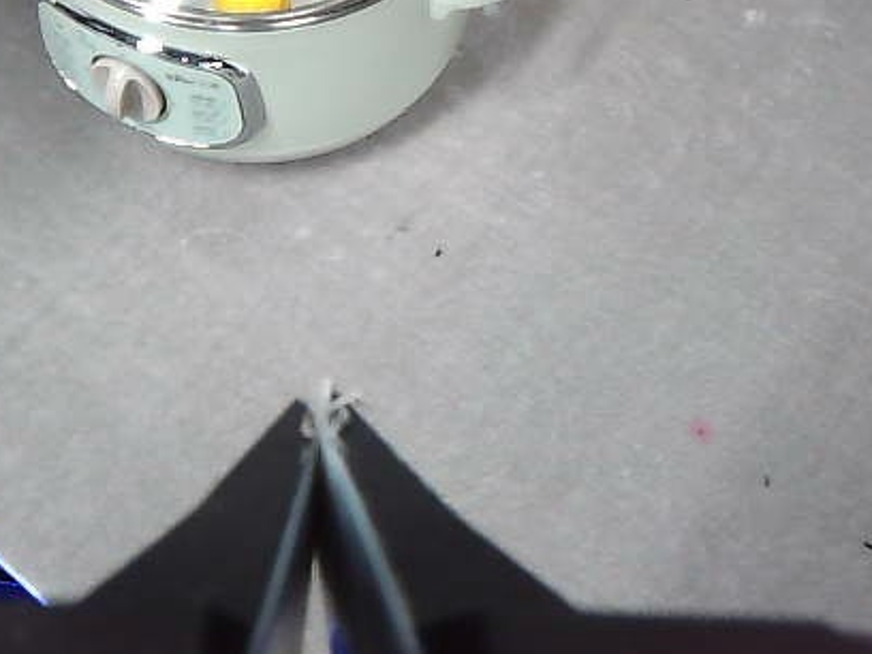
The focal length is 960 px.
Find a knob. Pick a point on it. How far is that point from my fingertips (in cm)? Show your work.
Where the fingertips would meet: pixel (328, 422), depth: about 13.4 cm
Knob: pixel (133, 99), depth: about 46.0 cm
Forward = object depth - fingertip depth = 46.0 - 13.4 = 32.6 cm
Right of the fingertips: about -9.3 cm
Down from the fingertips: about -9.1 cm
Distance = sqrt(forward^2 + right^2 + down^2) = sqrt(32.6^2 + (-9.3)^2 + (-9.1)^2) = 35.1 cm
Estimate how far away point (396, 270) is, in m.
0.519
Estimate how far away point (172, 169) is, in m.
0.543
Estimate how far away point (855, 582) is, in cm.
45.3
